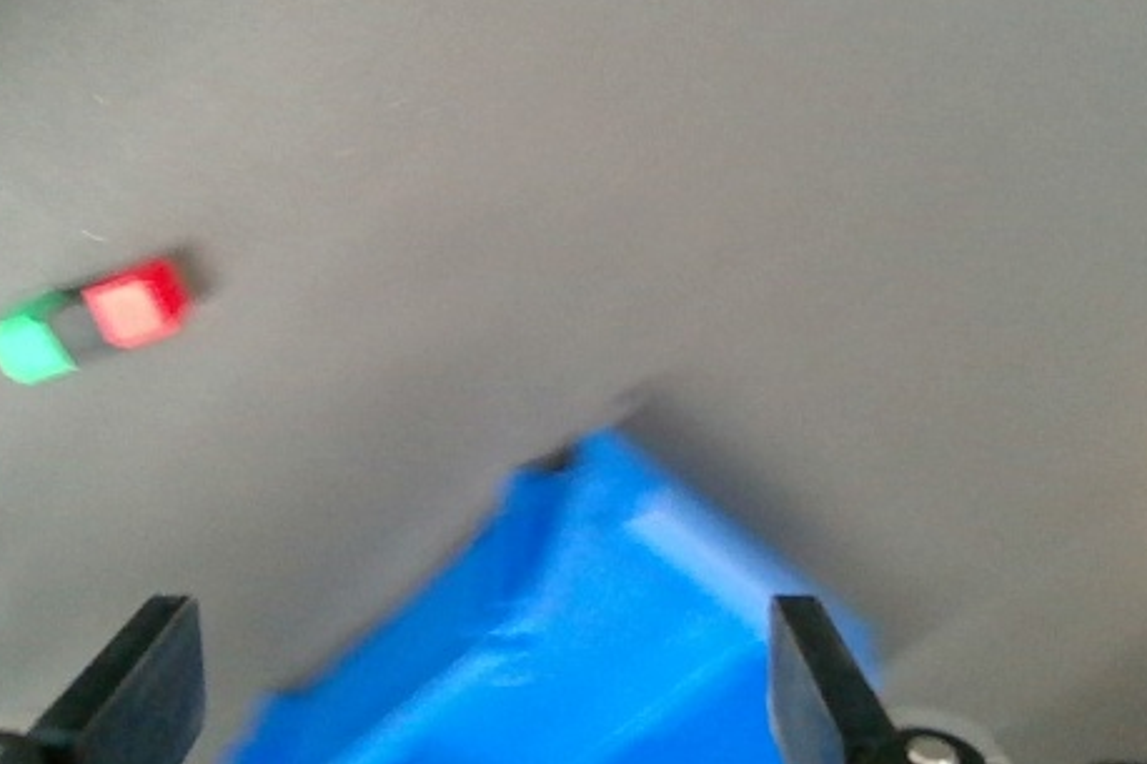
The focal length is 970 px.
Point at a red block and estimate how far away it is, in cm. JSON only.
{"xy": [136, 304], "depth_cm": 54.6}
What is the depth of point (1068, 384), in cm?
62.2
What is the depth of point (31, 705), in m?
0.711
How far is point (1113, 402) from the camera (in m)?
0.629
